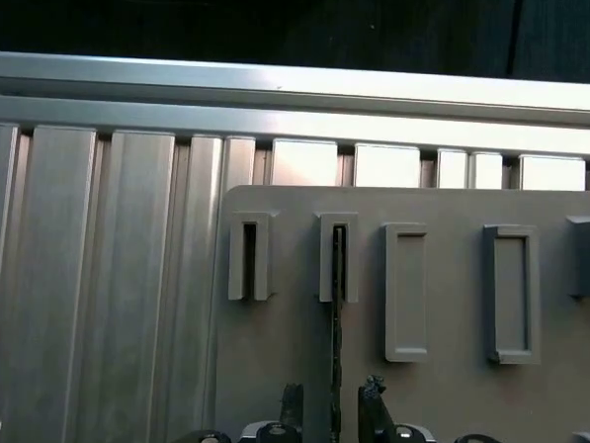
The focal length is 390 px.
How much distance separates the camera from the spot at pixel (221, 354) in inches? Answer: The camera is separated from the spot at pixel (221, 354) by 7.0 inches.
How far is the spot at pixel (360, 133) from where the picture was taken in inches? Answer: The distance between the camera and the spot at pixel (360, 133) comes out to 7.4 inches.
Of the spot at pixel (82, 90) and the spot at pixel (587, 15), which one is farther from the camera? Answer: Ranking the spot at pixel (587, 15) and the spot at pixel (82, 90) by depth, the farther comes out as the spot at pixel (587, 15).
What depth would a depth sensor at the camera report for the spot at pixel (401, 194) in inches? Answer: Along the camera's viewing axis, the spot at pixel (401, 194) is 7.1 inches out.
i need the depth for the spot at pixel (485, 58)
Report lengths in inches. Answer: Along the camera's viewing axis, the spot at pixel (485, 58) is 40.2 inches out.
How much distance separates the camera from the spot at pixel (37, 386) in inches? Answer: Measured from the camera, the spot at pixel (37, 386) is 7.2 inches away.
Can you estimate how far the spot at pixel (82, 90) is from the spot at pixel (360, 133) in inches? Answer: The Euclidean distance from the spot at pixel (360, 133) to the spot at pixel (82, 90) measures 5.4 inches.
How far are the spot at pixel (485, 58) and the spot at pixel (401, 194) from each other in inches? Answer: The distance from the spot at pixel (485, 58) to the spot at pixel (401, 194) is 40.9 inches.
